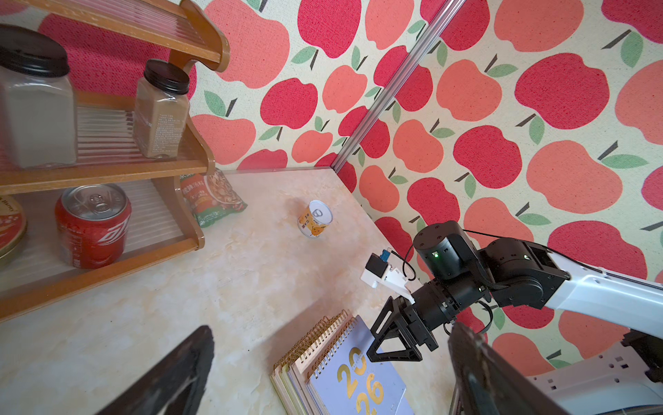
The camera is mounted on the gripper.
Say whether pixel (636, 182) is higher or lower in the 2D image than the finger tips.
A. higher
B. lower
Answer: A
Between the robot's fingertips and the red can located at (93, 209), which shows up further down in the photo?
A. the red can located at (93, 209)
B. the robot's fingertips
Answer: B
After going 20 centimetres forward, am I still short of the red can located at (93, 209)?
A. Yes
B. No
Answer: B
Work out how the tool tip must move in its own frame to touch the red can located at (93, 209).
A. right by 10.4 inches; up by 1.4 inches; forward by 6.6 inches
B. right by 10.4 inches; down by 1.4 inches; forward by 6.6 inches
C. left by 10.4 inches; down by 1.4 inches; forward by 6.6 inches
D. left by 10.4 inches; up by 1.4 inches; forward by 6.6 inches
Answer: C
